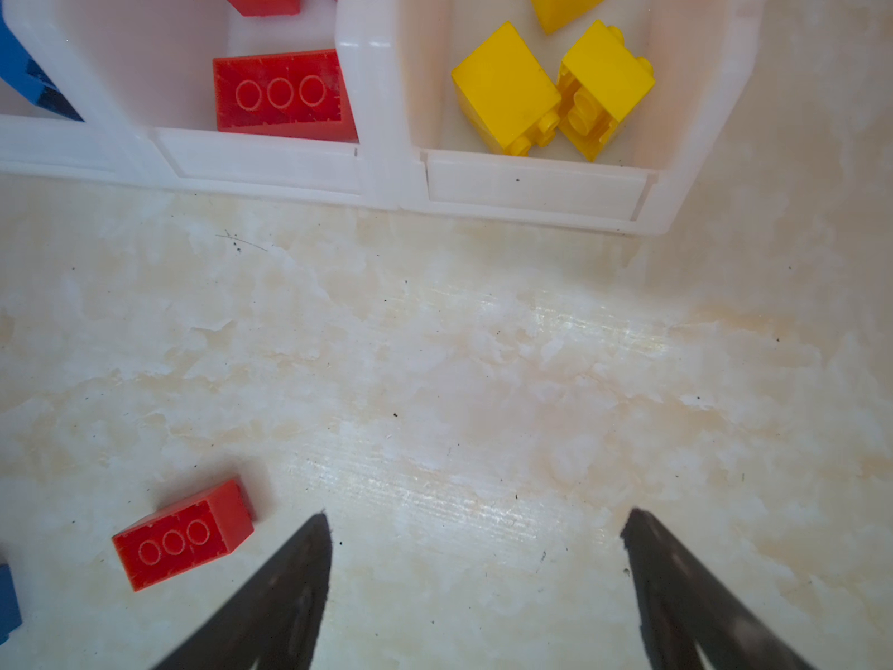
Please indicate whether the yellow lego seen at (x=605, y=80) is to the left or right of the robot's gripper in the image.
right

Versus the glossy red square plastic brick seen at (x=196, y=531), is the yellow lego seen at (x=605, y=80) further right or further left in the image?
right

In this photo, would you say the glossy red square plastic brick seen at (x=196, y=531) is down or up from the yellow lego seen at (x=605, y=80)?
down

